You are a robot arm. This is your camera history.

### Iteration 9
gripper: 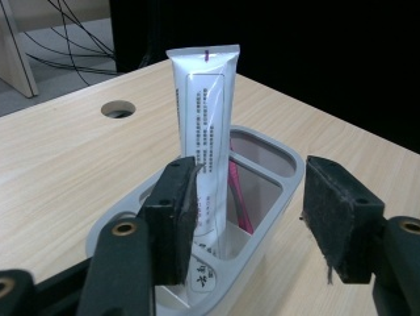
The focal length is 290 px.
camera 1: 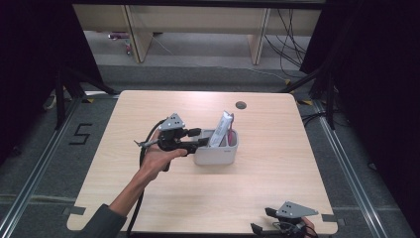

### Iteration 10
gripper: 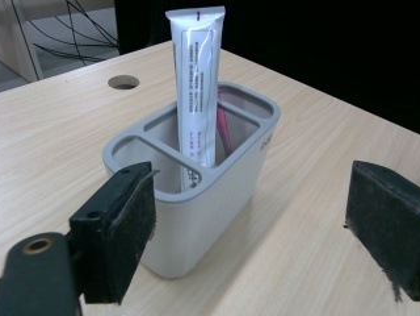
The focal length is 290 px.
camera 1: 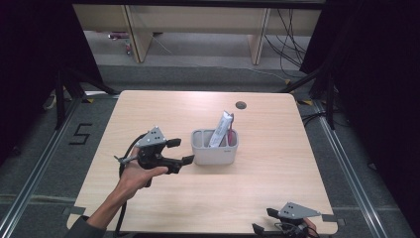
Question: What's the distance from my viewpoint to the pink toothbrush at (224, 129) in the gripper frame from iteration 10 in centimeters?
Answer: 26.0 centimetres

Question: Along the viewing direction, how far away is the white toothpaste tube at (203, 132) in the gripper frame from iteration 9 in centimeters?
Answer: 18.0 centimetres

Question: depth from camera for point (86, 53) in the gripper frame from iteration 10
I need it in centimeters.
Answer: 177.9 centimetres

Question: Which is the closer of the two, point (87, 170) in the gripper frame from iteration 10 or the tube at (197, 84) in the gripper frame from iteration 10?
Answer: the tube at (197, 84) in the gripper frame from iteration 10

